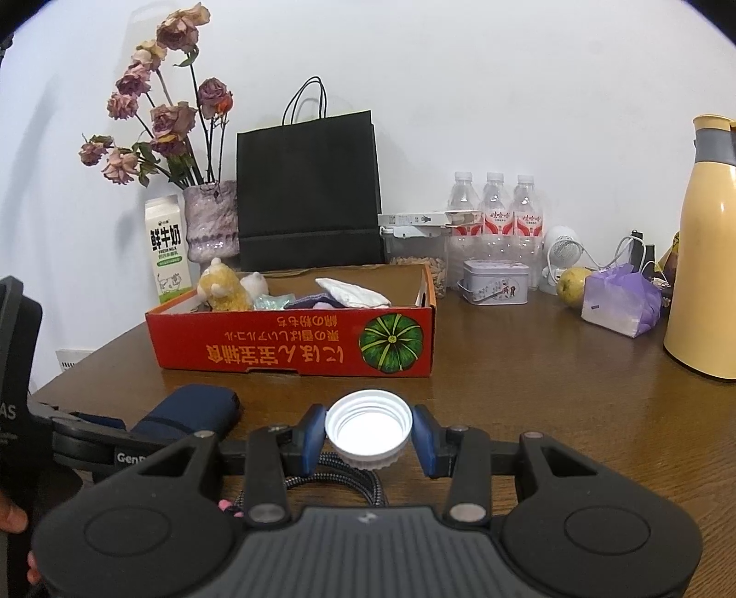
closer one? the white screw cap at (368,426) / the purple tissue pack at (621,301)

The white screw cap.

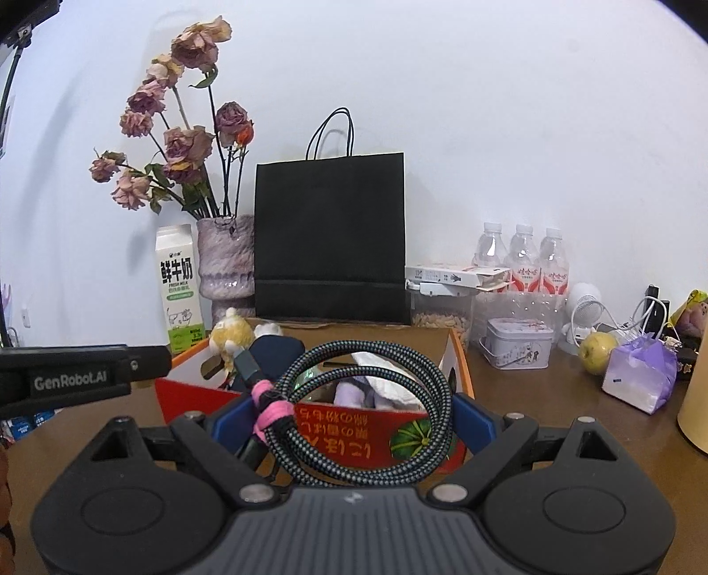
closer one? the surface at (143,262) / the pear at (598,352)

The pear at (598,352).

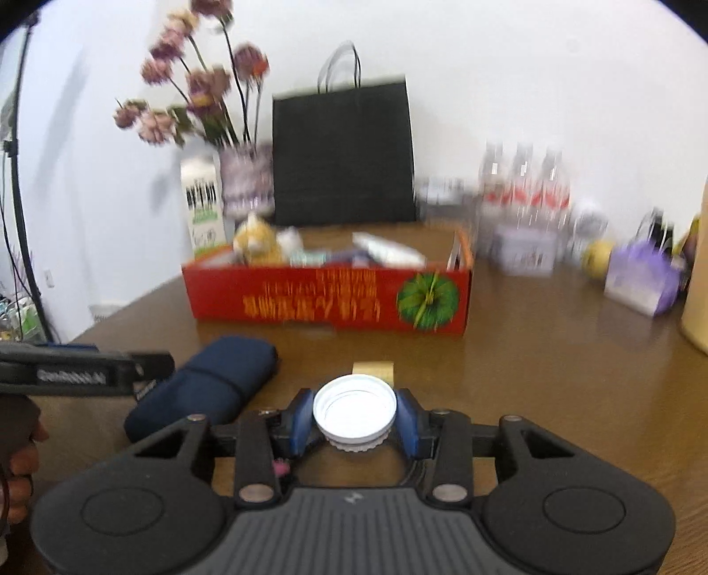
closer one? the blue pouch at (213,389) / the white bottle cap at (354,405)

The white bottle cap.

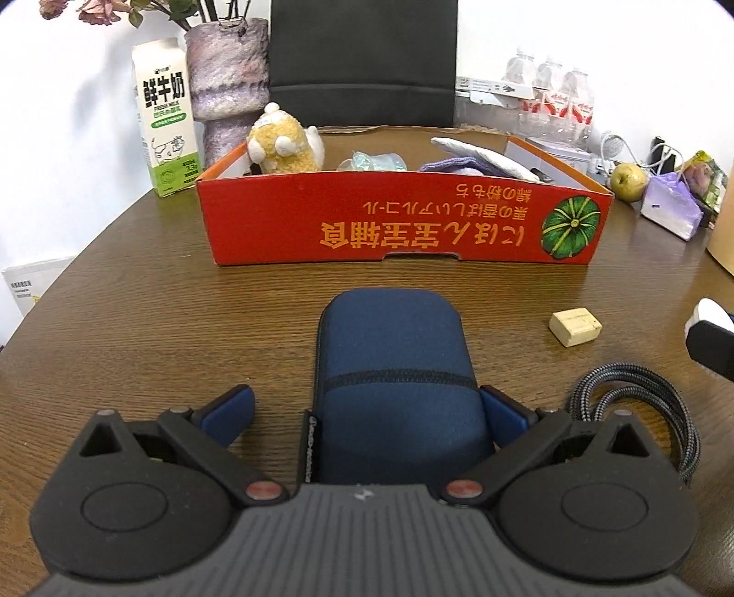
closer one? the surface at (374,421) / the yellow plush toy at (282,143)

The surface at (374,421).

